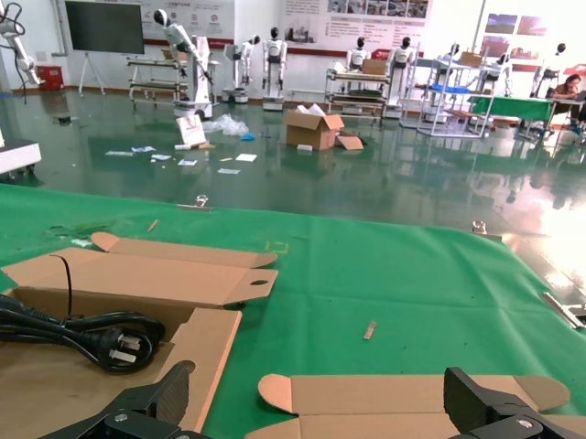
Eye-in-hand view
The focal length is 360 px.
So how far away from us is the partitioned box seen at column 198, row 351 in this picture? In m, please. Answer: Its depth is about 0.33 m.
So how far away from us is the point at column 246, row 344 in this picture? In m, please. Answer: Its depth is about 0.41 m.
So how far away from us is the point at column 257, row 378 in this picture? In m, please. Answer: Its depth is about 0.37 m.
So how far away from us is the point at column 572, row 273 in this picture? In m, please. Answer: Its depth is about 2.07 m.
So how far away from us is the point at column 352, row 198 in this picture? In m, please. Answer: Its depth is about 2.95 m.
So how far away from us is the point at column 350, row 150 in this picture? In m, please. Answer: Its depth is about 4.16 m.
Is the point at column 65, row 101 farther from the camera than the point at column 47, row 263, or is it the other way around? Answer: the point at column 65, row 101
